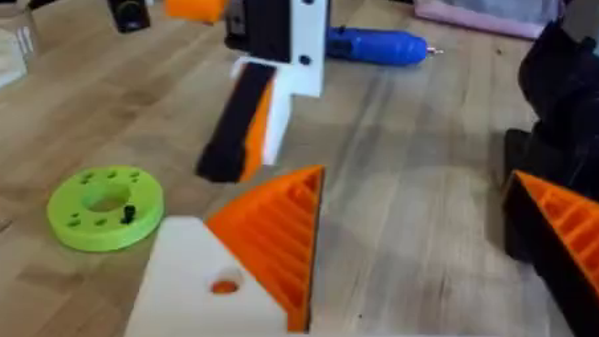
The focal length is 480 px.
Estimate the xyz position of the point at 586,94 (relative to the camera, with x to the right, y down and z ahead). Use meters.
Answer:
(0.214, -0.055, 0.367)

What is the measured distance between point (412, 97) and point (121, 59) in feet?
1.256

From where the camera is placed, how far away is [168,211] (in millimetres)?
414

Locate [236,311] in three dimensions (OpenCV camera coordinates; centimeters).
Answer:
(-1.3, 3.0, 10.2)

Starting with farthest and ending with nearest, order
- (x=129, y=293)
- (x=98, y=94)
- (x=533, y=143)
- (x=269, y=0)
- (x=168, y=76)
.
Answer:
(x=168, y=76) → (x=98, y=94) → (x=533, y=143) → (x=129, y=293) → (x=269, y=0)

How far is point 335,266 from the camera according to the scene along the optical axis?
15.03 inches

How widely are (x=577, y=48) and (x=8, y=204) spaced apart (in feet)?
1.551

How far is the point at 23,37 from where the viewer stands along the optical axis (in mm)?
587

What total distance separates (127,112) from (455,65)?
0.453 meters

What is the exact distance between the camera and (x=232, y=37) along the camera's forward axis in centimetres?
30.9

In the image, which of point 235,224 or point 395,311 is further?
point 395,311

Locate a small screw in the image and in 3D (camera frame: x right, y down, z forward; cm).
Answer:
[130, 212], at (-13.2, 3.5, 37.3)

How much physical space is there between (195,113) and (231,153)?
308mm

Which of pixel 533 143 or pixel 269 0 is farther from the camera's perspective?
pixel 533 143

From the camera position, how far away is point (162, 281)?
11.0 centimetres

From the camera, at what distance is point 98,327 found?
12.61 inches

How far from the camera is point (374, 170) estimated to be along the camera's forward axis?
48.3cm

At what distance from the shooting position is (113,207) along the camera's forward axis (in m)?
0.400
